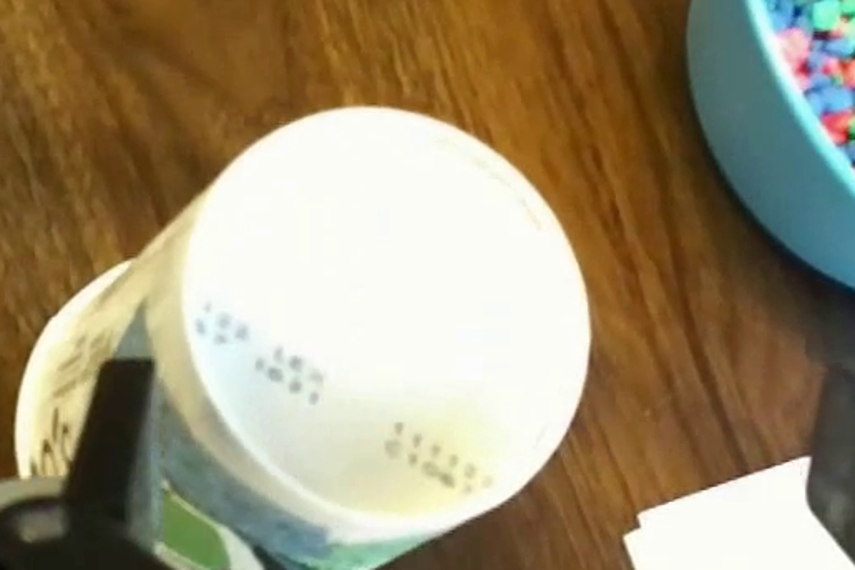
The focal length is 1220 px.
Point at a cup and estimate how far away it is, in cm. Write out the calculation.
Location: (351, 306)
Opposite edges: (179, 215), (446, 529)
Span in pixels = sqrt((446 - 179)**2 + (529 - 215)**2) = 412 px
Actual span ~ 5.5 cm
Distance = focal length * actual span / span in pixels = 1220 * 5.5 / 412 = 16.3 cm
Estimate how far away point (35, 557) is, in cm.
11.0
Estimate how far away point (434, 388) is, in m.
0.164
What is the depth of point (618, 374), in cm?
30.4
